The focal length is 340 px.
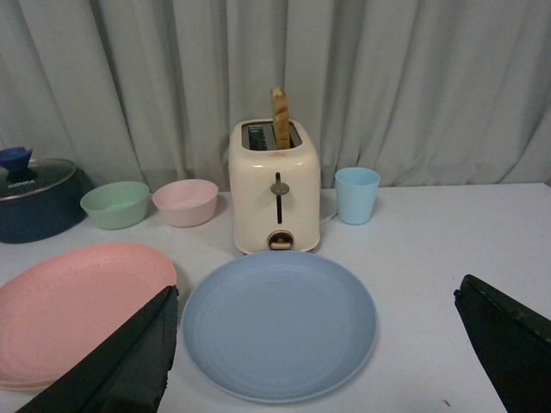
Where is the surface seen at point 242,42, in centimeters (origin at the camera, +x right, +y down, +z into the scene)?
(-5.4, -27.4, 55.5)

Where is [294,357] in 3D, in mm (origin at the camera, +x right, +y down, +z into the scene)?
(21, 160, 372)

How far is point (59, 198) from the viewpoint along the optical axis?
58.6 centimetres

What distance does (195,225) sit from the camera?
615 millimetres

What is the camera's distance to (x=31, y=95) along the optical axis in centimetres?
60.0

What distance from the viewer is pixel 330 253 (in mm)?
541

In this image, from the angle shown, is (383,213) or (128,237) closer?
(128,237)

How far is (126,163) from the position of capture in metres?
0.68

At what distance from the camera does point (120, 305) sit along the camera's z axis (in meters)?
0.45

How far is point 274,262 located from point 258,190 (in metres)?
0.11

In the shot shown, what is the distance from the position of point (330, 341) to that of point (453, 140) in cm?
49.0

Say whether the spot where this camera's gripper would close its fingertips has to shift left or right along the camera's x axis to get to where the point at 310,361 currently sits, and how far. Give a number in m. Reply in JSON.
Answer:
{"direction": "right", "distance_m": 0.029}

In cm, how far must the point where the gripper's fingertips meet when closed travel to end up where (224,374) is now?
29.8

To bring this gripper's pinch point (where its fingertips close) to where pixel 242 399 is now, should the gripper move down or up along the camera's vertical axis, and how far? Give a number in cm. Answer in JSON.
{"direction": "down", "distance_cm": 15.7}

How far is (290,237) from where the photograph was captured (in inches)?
19.51

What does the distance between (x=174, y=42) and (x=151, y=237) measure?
13.05 inches

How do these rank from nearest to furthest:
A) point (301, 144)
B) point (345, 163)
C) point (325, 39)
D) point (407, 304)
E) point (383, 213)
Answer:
point (407, 304) → point (301, 144) → point (325, 39) → point (383, 213) → point (345, 163)

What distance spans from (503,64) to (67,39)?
729 millimetres

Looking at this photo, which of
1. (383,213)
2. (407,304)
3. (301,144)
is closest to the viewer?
(407,304)

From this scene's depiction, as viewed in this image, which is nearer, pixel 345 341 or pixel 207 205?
pixel 345 341

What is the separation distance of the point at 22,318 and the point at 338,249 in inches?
17.41

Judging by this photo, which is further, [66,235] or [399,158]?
[399,158]

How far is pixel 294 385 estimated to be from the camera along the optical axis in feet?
1.13

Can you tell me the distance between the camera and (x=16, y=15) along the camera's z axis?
0.53 metres

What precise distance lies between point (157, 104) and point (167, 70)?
6.4cm

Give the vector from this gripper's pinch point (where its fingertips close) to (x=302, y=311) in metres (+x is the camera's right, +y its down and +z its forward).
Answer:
(0.025, 0.104, 0.326)

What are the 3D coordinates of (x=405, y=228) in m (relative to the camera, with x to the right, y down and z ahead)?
(0.226, 0.031, 0.596)
